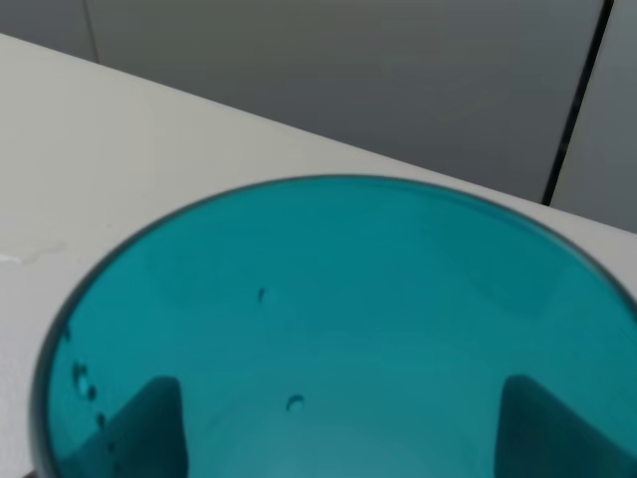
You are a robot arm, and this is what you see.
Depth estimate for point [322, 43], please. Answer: about 40.8 centimeters
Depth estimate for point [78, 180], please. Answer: about 28.1 centimeters
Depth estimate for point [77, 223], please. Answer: about 25.8 centimeters
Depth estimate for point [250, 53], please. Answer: about 43.6 centimeters
